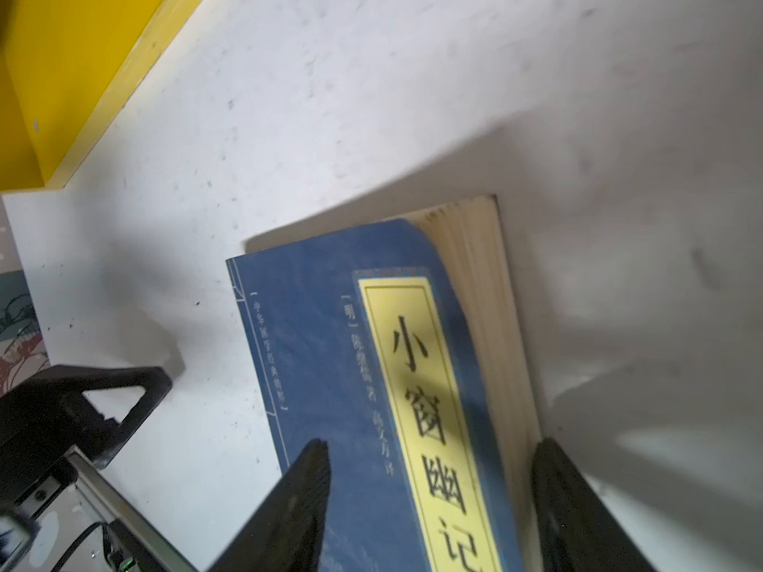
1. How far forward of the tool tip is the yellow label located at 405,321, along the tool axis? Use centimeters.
1.5cm
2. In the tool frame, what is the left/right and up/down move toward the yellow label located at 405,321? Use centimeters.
left: 0.5cm and up: 2.8cm
